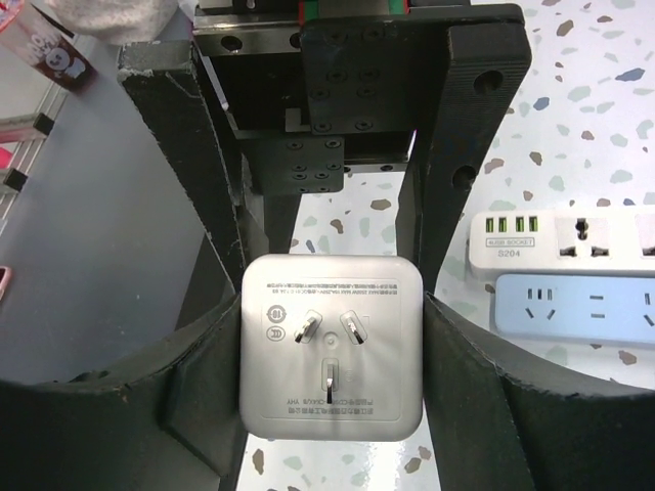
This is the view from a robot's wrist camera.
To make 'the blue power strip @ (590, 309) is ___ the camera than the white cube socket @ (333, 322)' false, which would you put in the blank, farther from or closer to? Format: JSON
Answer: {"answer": "closer to"}
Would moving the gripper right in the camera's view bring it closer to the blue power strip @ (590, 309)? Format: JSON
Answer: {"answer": "yes"}
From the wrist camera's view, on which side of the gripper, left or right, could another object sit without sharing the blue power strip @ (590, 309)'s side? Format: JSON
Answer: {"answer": "left"}
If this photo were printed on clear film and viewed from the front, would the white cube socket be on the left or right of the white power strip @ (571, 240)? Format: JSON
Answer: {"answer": "left"}
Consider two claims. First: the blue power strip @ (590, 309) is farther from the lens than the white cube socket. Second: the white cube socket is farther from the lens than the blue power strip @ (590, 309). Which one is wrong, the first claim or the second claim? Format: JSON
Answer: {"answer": "the second claim"}
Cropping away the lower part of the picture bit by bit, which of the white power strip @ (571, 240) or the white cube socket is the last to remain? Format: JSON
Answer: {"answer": "the white power strip"}
